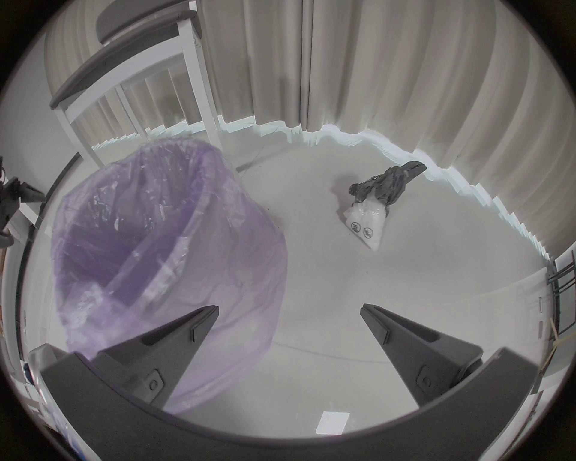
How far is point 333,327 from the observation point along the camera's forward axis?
0.262 m

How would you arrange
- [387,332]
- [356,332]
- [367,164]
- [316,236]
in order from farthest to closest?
[367,164]
[316,236]
[356,332]
[387,332]

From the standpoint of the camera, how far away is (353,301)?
0.934ft

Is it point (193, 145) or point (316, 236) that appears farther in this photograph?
point (316, 236)

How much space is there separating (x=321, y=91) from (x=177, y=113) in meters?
0.805

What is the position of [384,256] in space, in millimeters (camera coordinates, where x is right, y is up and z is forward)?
(230, -56, 328)

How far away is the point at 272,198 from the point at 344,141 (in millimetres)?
420

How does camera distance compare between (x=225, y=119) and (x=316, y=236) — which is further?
(x=225, y=119)

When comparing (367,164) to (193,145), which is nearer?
(193,145)

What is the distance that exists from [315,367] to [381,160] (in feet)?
2.186

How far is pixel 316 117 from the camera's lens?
1.589 feet

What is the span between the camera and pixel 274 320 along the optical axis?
0.272 meters

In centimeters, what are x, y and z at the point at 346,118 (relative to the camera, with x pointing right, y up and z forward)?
(22.2, 43.0, 48.5)

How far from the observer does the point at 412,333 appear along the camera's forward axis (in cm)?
4.7

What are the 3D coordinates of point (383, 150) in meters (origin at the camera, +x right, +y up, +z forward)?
(0.403, 0.345, 0.543)

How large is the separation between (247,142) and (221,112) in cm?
25.1

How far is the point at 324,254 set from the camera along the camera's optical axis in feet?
1.109

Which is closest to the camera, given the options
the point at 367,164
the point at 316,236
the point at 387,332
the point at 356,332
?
the point at 387,332

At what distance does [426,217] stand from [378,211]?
254 mm

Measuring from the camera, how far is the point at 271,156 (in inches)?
20.25

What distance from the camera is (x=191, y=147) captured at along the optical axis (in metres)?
0.141

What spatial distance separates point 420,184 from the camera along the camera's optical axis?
0.449 meters

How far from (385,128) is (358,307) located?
0.650 metres
